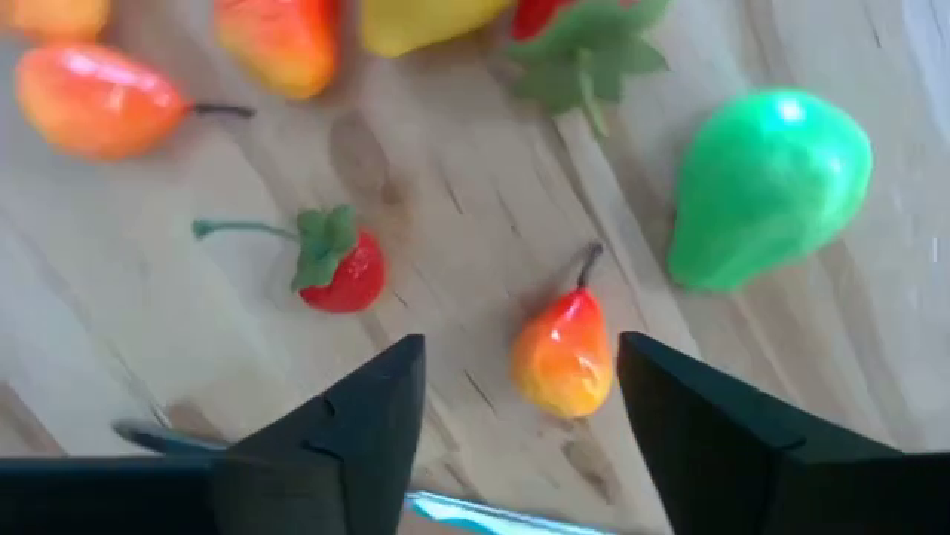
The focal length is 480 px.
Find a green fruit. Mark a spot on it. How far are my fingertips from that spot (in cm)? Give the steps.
Where the fingertips would meet: at (530, 348), depth ≈ 10.9 cm
Green fruit: at (780, 158), depth ≈ 12.2 cm
Ahead = object depth - fingertip depth = 12.2 - 10.9 = 1.3 cm
Right of the fingertips ≈ 6.5 cm
Down from the fingertips ≈ -4.6 cm
Straight-line distance = √(ahead² + right² + down²) = √(1.3² + 6.5² + (-4.6)²) = 8.1 cm
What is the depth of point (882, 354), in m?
0.156
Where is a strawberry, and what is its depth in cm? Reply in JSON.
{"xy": [337, 283], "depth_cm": 13.7}
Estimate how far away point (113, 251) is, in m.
0.157
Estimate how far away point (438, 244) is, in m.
0.152
